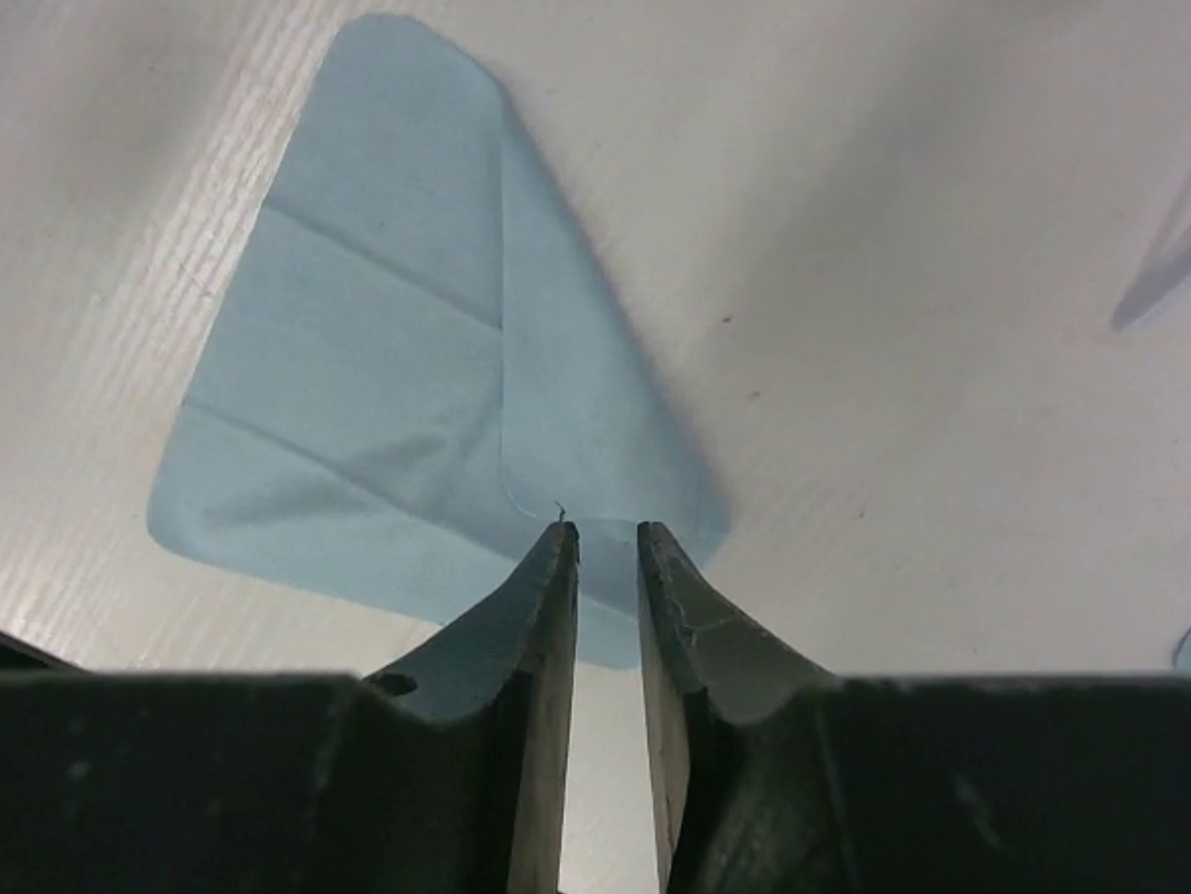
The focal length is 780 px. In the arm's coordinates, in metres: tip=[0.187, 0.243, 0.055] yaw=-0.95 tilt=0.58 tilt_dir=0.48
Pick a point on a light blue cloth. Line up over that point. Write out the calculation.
Light blue cloth: at (425, 377)
Going straight down, the gripper lands at: (591, 455)
Gap right in the picture ≈ -0.039 m
Gap up in the picture ≈ 0.021 m
Picture right, in the arm's axes = (cos(yaw), sin(yaw)) = (cos(-0.95), sin(-0.95)) = (0.582, -0.813)
Picture up, in the arm's axes = (-sin(yaw), cos(yaw)) = (0.813, 0.582)
Move = gap right * picture right + gap up * picture up = -0.039 * (0.582, -0.813) + 0.021 * (0.813, 0.582) = (-0.006, 0.044) m
New position = tip + move = (0.187, 0.243) + (-0.006, 0.044) = (0.181, 0.287) m
Distance to move = sqrt((-0.006)^2 + 0.044^2) = 0.044 m
Lined up before the move (within 0.02 m)? 0.044 >= 0.02, so no
